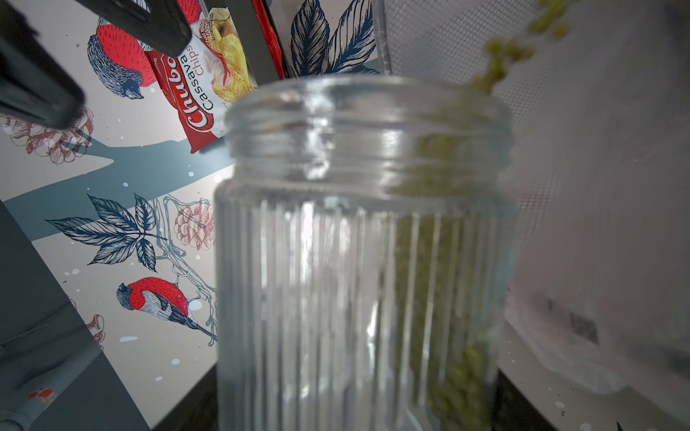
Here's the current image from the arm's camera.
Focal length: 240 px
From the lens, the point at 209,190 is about 54.3 centimetres away.
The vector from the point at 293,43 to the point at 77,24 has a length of 39.2 centimetres.
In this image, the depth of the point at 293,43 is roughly 51.4 centimetres.
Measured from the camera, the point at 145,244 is 54.2 centimetres away.
